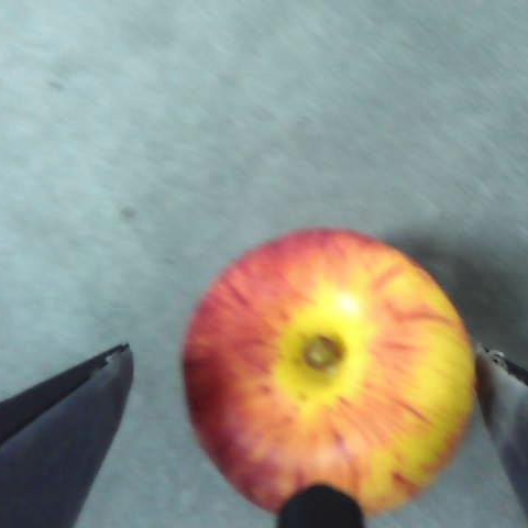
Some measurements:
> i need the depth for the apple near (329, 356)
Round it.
10 centimeters
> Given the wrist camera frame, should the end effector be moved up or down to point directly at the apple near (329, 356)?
up
